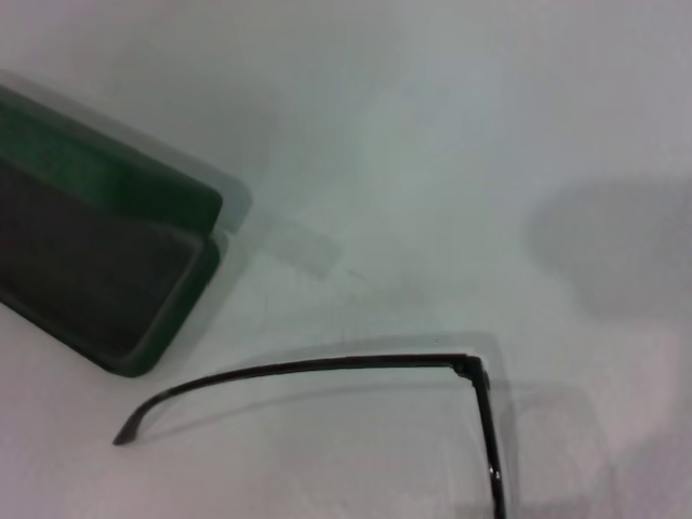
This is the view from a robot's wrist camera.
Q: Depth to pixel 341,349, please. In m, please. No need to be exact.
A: Around 0.27 m
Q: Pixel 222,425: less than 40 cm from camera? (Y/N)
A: Y
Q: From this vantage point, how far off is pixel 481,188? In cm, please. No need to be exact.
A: Around 27 cm
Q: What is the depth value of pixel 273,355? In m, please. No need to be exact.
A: Around 0.27 m
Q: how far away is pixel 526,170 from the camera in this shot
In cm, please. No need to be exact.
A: Around 27 cm
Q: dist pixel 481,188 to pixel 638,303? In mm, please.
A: Around 75 mm
